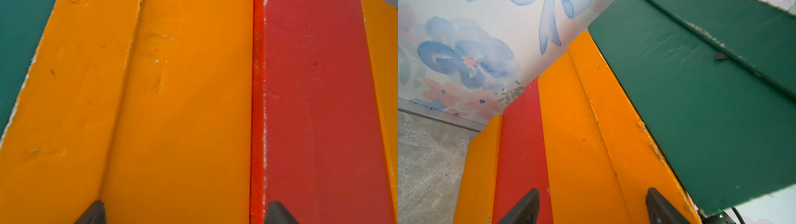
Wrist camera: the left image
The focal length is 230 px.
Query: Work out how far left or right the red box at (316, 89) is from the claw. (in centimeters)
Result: right: 8.5 cm
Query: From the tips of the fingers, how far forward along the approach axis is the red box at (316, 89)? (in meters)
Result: 0.080 m
